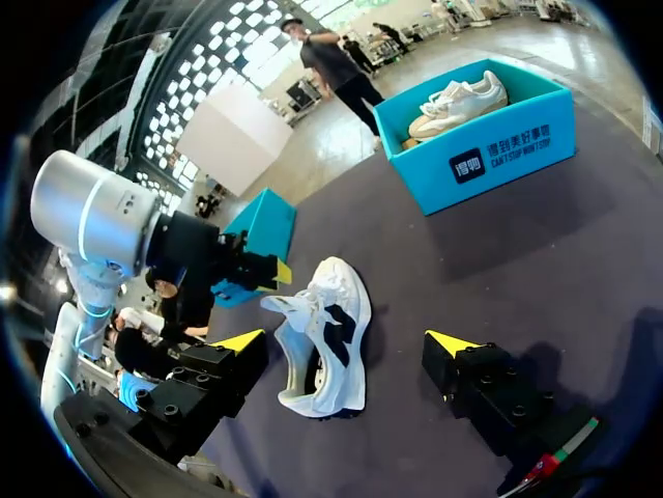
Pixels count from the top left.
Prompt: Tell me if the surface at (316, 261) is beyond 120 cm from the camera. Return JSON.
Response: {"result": false}

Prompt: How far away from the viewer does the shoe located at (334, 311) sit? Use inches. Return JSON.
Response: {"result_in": 12.9}

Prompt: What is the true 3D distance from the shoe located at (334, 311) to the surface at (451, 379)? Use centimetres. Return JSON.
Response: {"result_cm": 26.6}

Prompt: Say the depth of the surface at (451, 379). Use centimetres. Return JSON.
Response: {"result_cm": 7.2}

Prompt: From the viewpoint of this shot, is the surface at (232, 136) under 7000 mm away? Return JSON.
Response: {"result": true}

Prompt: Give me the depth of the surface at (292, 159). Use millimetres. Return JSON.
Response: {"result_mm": 4343}

